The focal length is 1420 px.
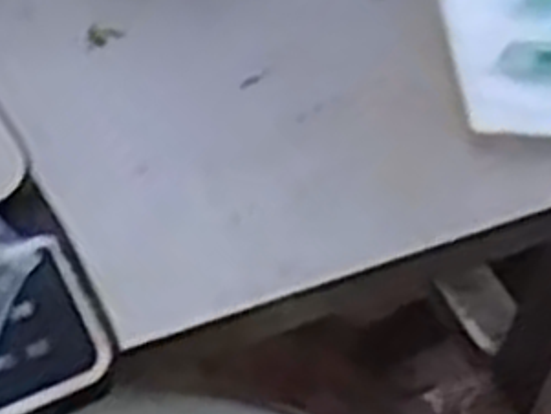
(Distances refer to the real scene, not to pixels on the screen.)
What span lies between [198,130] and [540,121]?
0.149 metres

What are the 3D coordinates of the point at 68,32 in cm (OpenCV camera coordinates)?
(-9.7, -8.2, 66.0)

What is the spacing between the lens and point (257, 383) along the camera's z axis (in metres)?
1.154

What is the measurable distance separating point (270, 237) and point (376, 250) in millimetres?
45

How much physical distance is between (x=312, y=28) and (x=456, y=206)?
119mm

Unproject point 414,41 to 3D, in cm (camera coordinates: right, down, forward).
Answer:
(6.3, -7.6, 65.7)

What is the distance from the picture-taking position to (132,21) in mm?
669

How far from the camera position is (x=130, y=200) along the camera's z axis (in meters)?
0.586

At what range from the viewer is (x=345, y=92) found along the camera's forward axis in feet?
2.116

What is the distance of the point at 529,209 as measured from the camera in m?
0.611

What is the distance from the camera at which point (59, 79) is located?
631mm

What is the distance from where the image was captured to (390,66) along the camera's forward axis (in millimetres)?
651

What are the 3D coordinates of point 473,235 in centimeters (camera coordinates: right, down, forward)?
(8.2, 1.2, 60.6)

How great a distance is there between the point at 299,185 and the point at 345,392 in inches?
21.70

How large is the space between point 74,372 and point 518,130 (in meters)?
0.228

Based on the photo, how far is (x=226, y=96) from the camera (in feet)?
2.115

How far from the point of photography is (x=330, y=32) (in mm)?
670

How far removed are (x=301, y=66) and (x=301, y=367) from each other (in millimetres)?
512
